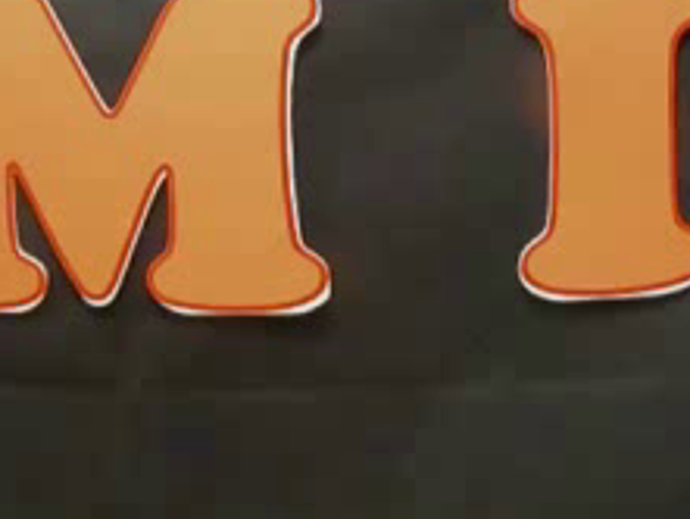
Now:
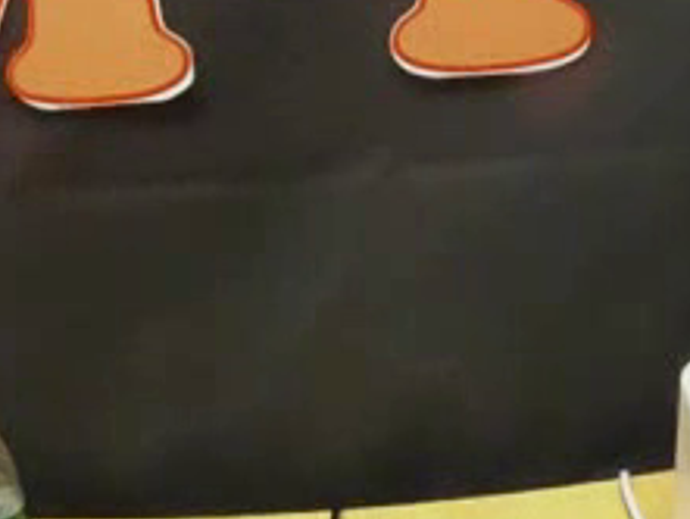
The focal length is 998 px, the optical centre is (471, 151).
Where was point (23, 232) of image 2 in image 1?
[156, 424]
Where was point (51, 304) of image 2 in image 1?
[182, 491]
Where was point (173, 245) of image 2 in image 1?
[303, 443]
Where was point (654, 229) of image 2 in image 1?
out of view
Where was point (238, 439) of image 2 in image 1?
out of view
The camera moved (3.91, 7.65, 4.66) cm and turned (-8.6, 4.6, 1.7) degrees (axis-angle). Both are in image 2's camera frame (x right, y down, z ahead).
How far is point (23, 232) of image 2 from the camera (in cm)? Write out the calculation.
Same point in image 1: (156, 424)
Lens distortion: too large to triangulate
Depth by eye ≈ 75.6 cm
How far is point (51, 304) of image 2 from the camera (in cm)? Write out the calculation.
Same point in image 1: (182, 491)
Lens distortion: too large to triangulate
Depth by eye ≈ 76.5 cm
